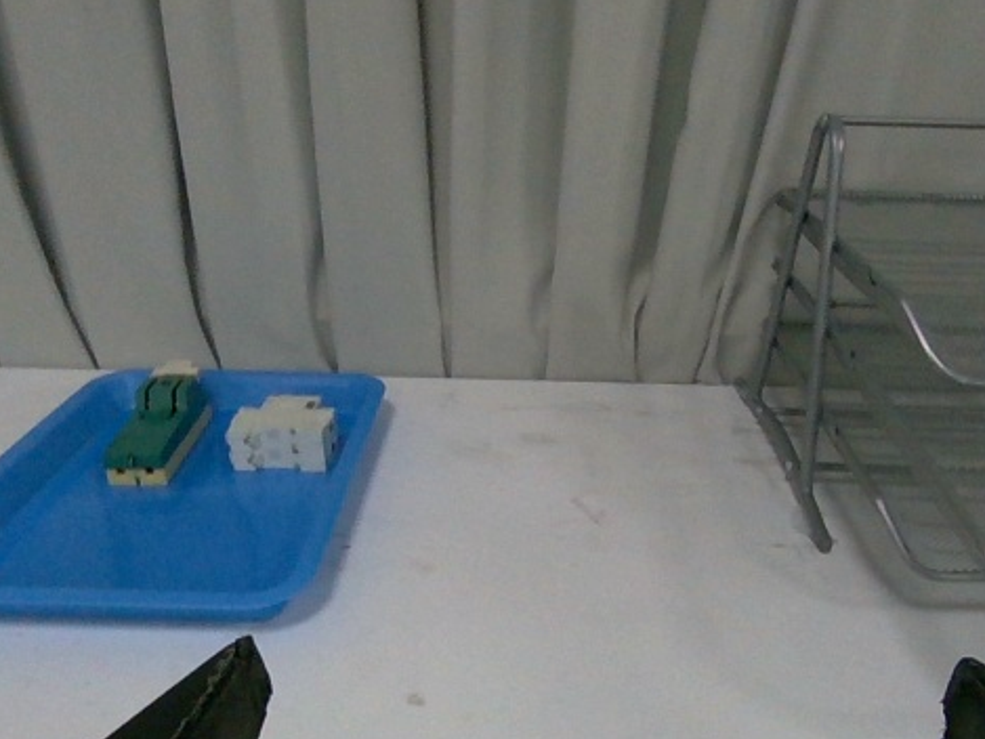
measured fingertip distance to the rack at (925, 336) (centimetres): 41
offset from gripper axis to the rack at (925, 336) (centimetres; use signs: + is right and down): [21, 9]
